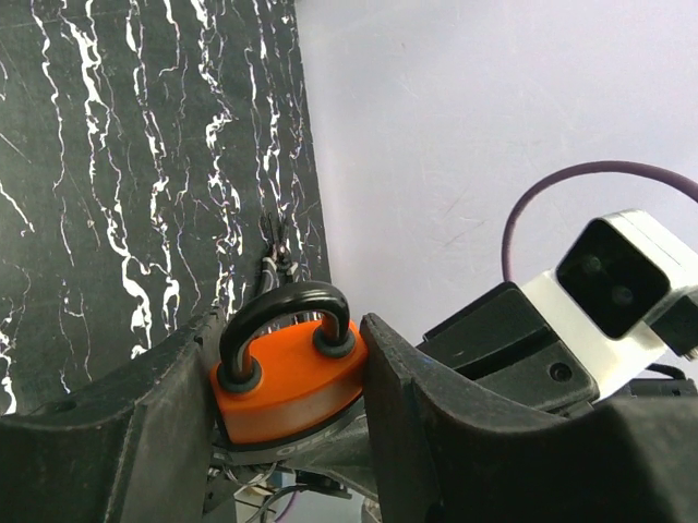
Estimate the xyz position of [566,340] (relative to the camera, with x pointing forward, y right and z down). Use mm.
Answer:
(212, 93, 34)

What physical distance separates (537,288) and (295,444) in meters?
0.147

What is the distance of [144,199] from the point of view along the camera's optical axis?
411 mm

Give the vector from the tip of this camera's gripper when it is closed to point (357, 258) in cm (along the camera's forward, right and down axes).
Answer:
(60.1, 3.0, -2.3)

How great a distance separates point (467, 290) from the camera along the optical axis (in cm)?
68.5

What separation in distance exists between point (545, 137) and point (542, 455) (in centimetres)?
64.6

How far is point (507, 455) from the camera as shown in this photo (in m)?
0.048

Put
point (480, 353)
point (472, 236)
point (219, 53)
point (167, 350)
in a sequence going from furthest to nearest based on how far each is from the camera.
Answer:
point (472, 236) > point (219, 53) > point (480, 353) > point (167, 350)

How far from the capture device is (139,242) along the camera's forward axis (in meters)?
0.401

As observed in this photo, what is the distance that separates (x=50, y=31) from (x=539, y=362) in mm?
407

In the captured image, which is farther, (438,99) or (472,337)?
(438,99)

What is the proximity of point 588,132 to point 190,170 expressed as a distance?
475mm

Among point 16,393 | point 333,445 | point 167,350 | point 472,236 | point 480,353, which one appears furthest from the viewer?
point 472,236

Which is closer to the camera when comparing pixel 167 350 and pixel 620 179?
pixel 167 350

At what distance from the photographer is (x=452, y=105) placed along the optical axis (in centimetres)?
67.2

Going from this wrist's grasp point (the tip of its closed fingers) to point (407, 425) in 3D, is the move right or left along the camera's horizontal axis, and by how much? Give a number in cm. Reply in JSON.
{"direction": "right", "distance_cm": 2.9}

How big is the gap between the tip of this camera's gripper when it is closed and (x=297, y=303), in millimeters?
49

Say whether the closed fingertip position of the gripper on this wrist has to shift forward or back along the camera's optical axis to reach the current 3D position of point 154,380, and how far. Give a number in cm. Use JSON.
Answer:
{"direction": "back", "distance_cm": 6.3}

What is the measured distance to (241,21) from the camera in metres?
0.589

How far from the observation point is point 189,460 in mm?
98

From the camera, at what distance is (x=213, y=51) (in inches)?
20.77

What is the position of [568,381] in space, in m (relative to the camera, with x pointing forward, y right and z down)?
(0.192, 0.085, 0.047)

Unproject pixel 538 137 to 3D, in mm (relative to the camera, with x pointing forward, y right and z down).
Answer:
(627, 238, -157)

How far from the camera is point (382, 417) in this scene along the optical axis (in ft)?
0.361

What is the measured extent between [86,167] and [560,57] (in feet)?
1.849

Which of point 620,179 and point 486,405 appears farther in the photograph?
point 620,179

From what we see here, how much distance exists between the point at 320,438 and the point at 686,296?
154 mm
